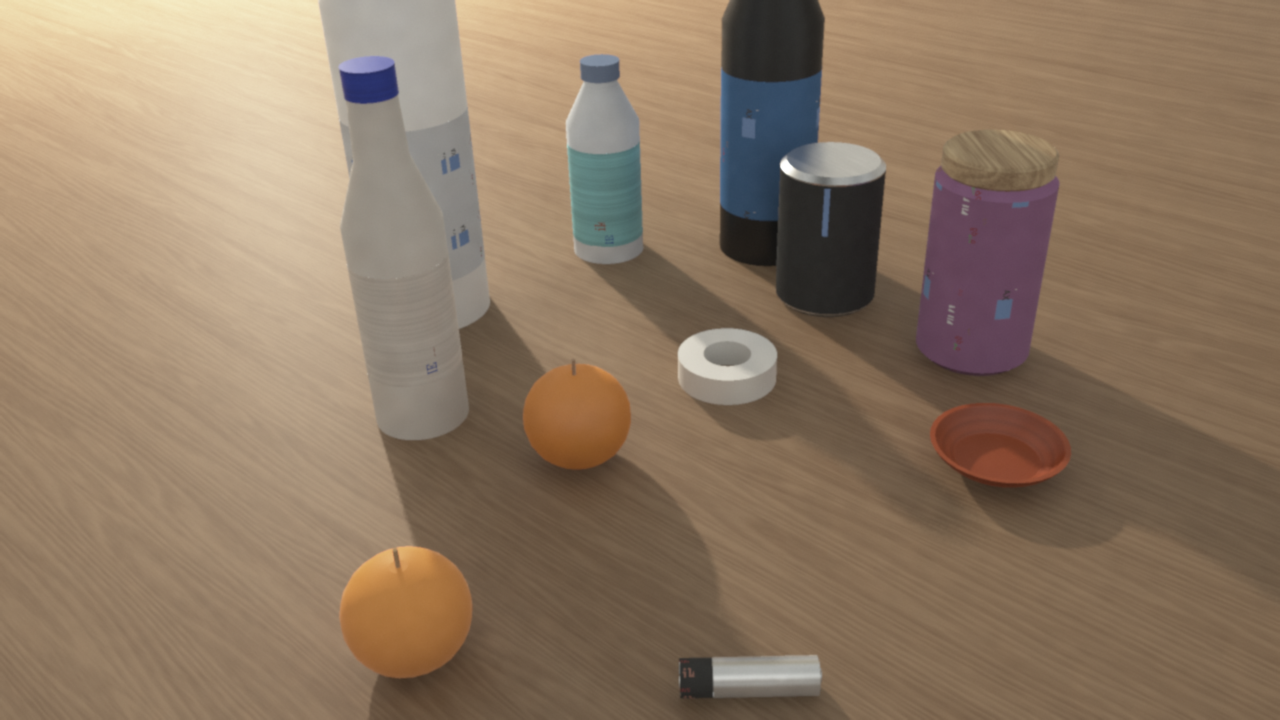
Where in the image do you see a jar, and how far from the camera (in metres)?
(986, 250), 0.696 metres

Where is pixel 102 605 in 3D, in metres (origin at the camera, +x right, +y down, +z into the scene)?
(-0.283, 0.129, 0.590)

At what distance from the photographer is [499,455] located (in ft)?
2.268

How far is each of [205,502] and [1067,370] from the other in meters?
0.557

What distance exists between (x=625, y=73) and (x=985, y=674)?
948 mm

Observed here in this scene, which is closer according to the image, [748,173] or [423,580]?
[423,580]

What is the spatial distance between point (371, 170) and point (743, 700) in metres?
0.347

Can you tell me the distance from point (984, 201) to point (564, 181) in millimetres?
472

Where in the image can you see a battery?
[749, 676]

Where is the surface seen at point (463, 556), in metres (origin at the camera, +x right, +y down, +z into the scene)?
(-0.097, 0.108, 0.614)

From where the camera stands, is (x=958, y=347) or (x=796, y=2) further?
(x=796, y=2)

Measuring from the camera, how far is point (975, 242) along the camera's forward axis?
0.697 meters

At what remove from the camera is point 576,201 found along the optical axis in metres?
0.890

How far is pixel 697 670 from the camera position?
1.694 feet

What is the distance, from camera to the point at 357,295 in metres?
0.664

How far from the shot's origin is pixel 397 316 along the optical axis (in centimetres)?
66.0

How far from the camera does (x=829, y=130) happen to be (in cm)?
114.6

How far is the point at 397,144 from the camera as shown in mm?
625

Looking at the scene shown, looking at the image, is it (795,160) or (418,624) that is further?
(795,160)
